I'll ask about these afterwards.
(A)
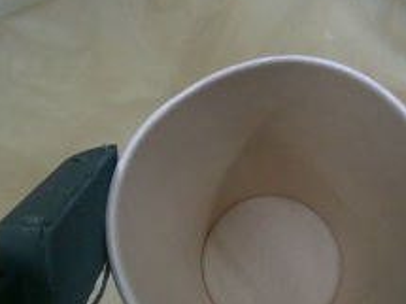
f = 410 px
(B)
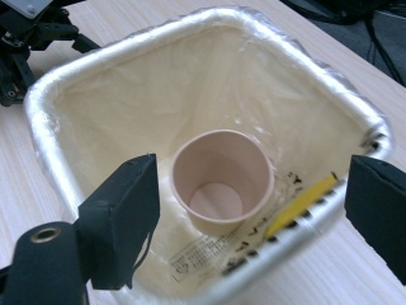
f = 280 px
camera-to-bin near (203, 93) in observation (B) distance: 0.250 m
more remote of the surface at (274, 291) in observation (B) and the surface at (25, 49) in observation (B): the surface at (25, 49) in observation (B)
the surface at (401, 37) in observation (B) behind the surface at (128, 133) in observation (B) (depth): 1.243 m
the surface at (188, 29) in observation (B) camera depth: 0.196 m
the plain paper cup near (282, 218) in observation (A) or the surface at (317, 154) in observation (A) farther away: the plain paper cup near (282, 218) in observation (A)
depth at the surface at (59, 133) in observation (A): 0.160 m
